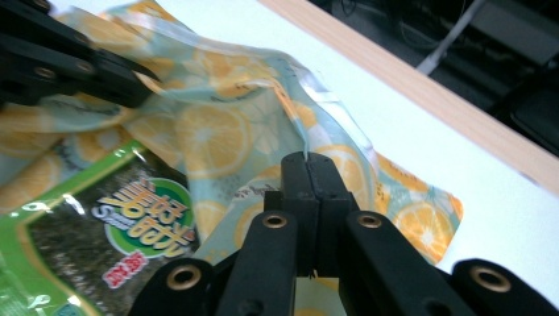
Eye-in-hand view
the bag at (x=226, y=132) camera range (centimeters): 17
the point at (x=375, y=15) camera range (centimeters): 168
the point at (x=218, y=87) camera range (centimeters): 16
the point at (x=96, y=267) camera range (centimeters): 15
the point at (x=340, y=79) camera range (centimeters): 30
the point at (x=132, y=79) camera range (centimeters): 17
